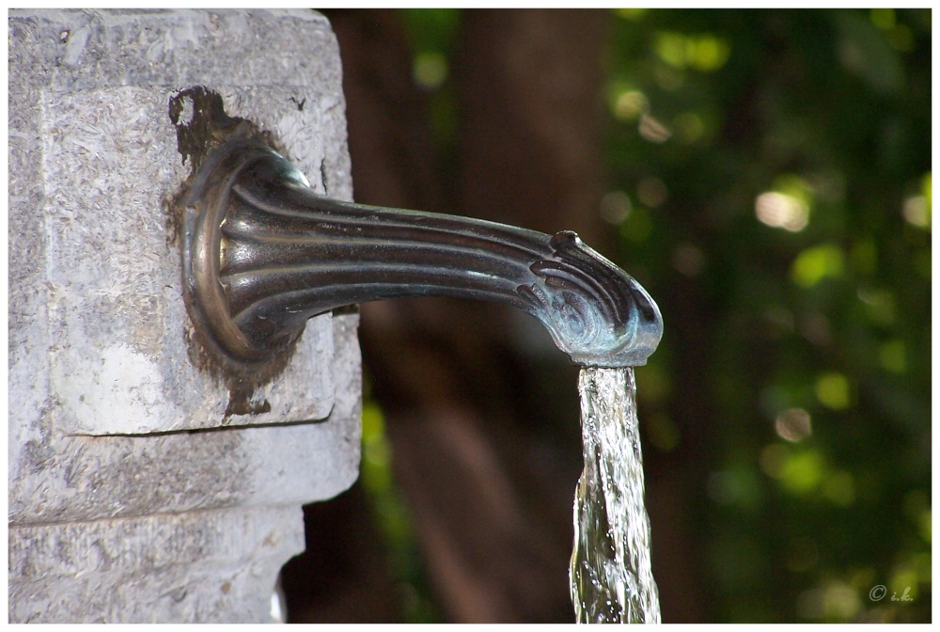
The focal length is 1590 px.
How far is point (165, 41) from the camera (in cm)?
81.7
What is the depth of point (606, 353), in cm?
77.8
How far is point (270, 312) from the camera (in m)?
0.818
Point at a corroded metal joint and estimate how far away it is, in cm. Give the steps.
Pixel: (383, 258)
Opposite edges: (187, 235), (657, 310)
Size in pixels = √((657 - 187)² + (310 - 235)²) = 476 px
True size ≈ 24.0 cm
Depth = focal length × true size / size in pixels = 1590 × 24.0 / 476 = 80.2 cm
